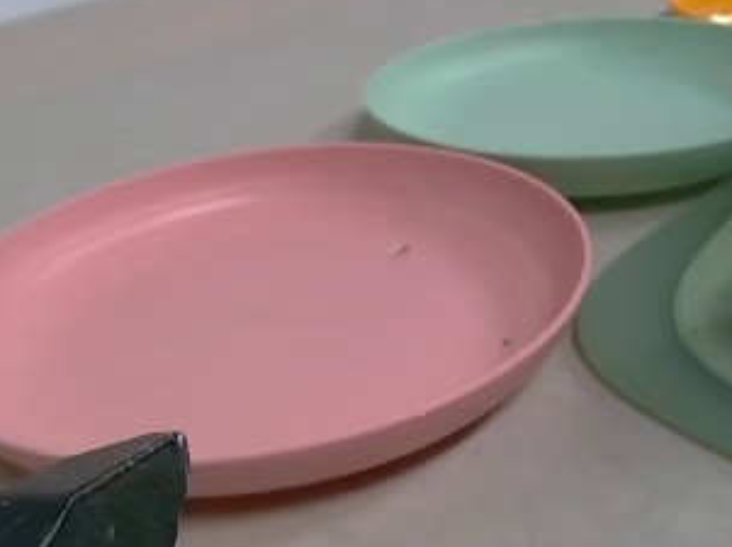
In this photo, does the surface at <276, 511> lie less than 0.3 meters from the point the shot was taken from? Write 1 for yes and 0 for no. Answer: 1
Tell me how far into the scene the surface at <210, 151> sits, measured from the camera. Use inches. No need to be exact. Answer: 17 inches
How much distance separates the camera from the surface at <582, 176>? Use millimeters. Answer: 334 millimeters
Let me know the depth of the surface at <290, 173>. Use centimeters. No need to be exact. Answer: 36 centimeters
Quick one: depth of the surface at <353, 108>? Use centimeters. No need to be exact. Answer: 47 centimeters
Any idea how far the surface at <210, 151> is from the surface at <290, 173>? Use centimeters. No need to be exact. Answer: 8 centimeters
